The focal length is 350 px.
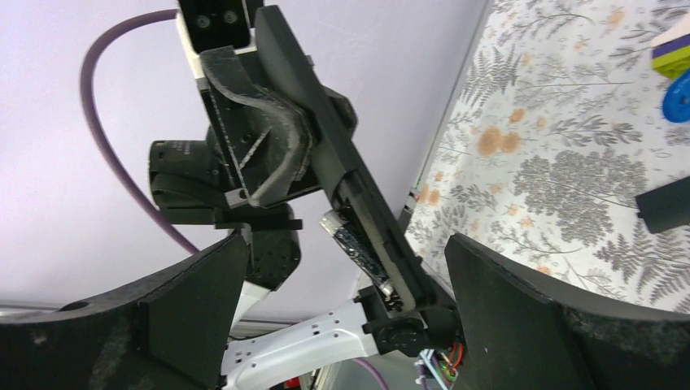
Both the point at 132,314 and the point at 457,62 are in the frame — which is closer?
the point at 132,314

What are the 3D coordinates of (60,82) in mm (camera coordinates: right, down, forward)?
(-430, -175, 520)

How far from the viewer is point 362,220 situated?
5.23 inches

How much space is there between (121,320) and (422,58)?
2.313 feet

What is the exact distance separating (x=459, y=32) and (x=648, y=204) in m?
0.496

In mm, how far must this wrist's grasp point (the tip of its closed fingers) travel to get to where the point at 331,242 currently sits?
624

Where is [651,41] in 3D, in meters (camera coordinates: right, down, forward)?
(0.305, -0.158, 0.351)

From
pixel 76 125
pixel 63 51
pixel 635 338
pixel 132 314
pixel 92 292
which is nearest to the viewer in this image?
pixel 635 338

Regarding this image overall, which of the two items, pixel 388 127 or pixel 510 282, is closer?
pixel 510 282

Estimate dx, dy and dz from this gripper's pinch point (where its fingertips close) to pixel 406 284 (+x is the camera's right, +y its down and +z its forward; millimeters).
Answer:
(21, 11, -29)

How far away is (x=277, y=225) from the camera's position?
1.021 ft

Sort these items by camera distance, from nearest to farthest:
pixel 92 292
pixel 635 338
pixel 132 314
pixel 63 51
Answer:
pixel 635 338
pixel 132 314
pixel 63 51
pixel 92 292

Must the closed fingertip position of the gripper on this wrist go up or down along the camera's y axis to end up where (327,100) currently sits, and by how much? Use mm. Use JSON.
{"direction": "up", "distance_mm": 59}

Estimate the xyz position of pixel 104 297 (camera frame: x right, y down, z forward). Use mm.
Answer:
(-58, 24, 83)

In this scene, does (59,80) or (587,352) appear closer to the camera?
(587,352)

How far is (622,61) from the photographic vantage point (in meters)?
0.371

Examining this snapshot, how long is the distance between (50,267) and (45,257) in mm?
21

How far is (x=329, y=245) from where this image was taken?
77.0cm

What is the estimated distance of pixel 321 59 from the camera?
0.623 metres

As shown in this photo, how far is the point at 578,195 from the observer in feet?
1.266

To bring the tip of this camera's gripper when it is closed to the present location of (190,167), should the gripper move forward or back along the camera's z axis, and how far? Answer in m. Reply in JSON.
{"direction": "forward", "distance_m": 0.130}

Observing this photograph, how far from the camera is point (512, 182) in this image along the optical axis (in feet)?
1.560

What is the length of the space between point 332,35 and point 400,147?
256 mm

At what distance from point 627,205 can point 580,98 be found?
141 millimetres

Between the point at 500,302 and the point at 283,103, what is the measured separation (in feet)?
0.379

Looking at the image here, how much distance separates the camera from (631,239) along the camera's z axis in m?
0.332

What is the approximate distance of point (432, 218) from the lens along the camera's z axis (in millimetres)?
620
